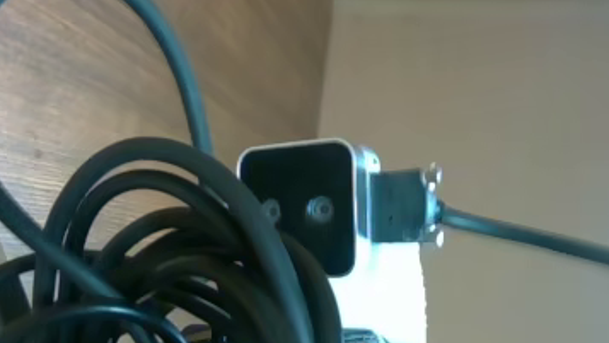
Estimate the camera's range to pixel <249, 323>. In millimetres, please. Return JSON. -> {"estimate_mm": 86}
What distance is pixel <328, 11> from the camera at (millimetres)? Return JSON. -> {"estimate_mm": 873}
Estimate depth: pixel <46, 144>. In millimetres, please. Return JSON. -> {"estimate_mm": 339}
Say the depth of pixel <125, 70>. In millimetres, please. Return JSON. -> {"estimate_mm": 408}
